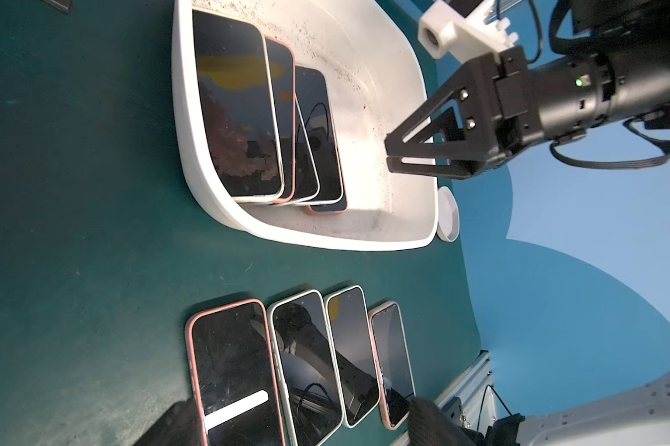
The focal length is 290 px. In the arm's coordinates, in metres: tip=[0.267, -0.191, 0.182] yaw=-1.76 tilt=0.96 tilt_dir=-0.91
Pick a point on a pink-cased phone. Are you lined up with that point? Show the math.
Pink-cased phone: at (222, 308)
Where the gripper would land if lowered straight down: (149, 345)
Error right in the picture ≈ 0.052 m
Error up in the picture ≈ 0.023 m
Picture right, in the arm's axes = (cos(yaw), sin(yaw)) = (cos(-1.76), sin(-1.76)) = (-0.188, -0.982)
Picture up, in the arm's axes = (-sin(yaw), cos(yaw)) = (0.982, -0.188)
Move = error right * picture right + error up * picture up = 0.052 * (-0.188, -0.982) + 0.023 * (0.982, -0.188) = (0.013, -0.055) m
Goal = tip + move = (0.267, -0.191) + (0.013, -0.055) = (0.280, -0.246) m
Distance to move = sqrt(0.013^2 + (-0.055)^2) = 0.057 m
Lined up (within 0.02 m)? 0.057 >= 0.02, so no
